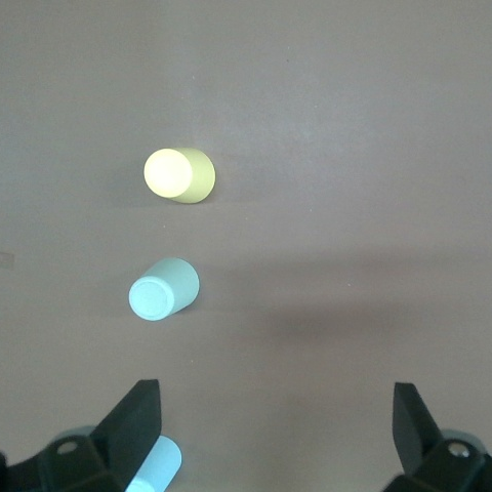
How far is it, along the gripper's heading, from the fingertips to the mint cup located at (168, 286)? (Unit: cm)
about 31.6 centimeters
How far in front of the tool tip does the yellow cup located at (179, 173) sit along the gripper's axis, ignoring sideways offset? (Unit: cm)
about 31.1 centimeters
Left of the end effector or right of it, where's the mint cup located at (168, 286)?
left
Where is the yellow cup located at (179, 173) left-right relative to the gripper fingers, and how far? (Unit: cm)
left by 13.4 centimeters
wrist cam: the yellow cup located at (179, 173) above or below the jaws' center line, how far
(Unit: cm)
up by 11.0 centimeters
